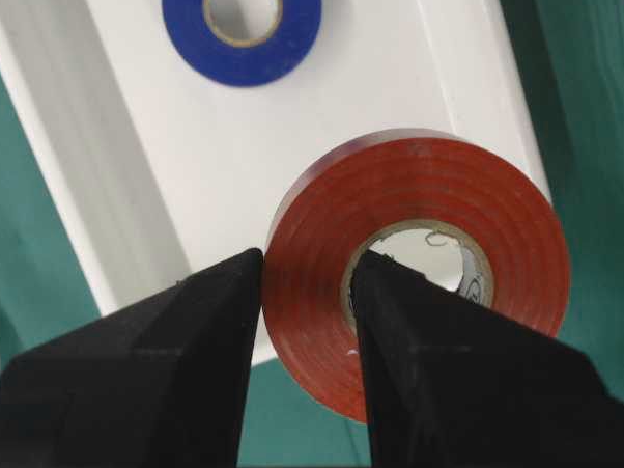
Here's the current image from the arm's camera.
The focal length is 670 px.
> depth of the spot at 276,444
The camera is 38.0 centimetres from the spot at 276,444.
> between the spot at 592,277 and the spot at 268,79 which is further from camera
The spot at 592,277 is further.
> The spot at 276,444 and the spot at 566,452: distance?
Looks like 32.1 centimetres.
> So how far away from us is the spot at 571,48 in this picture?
About 35.8 centimetres.
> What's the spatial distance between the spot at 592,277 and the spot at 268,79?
approx 21.5 centimetres
